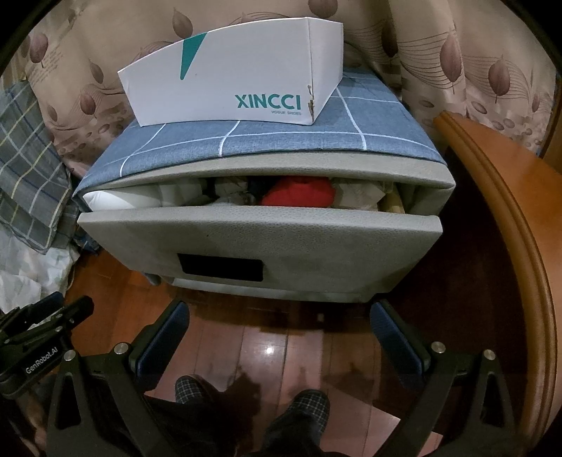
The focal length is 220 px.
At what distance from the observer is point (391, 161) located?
165 mm

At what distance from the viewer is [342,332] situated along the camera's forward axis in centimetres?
51.3

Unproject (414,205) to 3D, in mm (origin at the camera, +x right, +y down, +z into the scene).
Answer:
(162, -41, 219)

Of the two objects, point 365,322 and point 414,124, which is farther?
point 365,322

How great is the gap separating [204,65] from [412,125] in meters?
0.247

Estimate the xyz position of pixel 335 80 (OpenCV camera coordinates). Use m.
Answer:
(0.086, -0.238, 0.250)

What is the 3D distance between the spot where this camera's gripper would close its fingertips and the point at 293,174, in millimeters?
102

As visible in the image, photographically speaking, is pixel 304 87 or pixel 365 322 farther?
pixel 365 322

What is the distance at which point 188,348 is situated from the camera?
1.688 ft

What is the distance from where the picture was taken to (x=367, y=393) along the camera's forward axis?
0.413 metres

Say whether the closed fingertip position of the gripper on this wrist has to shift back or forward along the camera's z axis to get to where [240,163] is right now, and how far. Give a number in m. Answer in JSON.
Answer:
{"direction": "forward", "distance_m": 0.048}

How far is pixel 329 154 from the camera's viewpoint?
17.3 centimetres

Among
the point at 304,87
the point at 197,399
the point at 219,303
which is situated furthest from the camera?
the point at 219,303

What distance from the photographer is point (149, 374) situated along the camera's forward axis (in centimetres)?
6.1

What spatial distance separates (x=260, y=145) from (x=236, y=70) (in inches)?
3.51

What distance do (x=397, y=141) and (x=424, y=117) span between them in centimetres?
23.3

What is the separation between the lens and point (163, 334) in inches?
3.03

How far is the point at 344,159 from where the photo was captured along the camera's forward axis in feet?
0.553

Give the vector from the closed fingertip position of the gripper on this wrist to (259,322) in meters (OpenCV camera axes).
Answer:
(-0.050, 0.185, 0.420)

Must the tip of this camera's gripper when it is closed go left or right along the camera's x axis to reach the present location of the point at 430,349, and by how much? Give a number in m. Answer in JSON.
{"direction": "right", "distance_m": 0.060}

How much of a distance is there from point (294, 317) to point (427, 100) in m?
0.586

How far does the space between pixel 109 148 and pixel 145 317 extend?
1.764ft

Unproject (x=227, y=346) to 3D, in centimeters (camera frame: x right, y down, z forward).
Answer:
(-13.6, 28.3, 51.7)

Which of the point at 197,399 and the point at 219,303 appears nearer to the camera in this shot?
the point at 197,399

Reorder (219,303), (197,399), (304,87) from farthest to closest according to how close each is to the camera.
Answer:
(219,303) > (197,399) > (304,87)

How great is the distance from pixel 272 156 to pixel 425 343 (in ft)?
0.566

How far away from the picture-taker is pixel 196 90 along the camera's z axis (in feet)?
0.635
